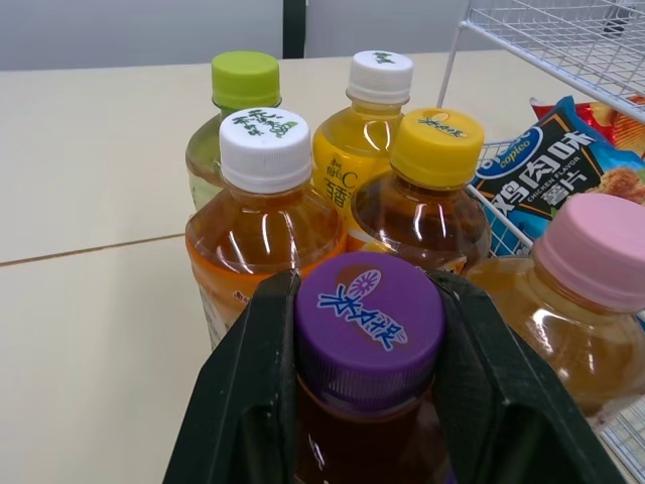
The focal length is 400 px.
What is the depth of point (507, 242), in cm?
25.6
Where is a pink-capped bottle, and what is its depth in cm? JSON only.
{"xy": [571, 297], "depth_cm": 10.0}
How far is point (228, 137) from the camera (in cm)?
12.1
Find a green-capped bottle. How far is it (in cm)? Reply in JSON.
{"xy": [245, 76], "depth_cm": 16.8}
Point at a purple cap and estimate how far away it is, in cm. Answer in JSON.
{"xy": [370, 323], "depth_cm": 7.7}
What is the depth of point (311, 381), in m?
0.079
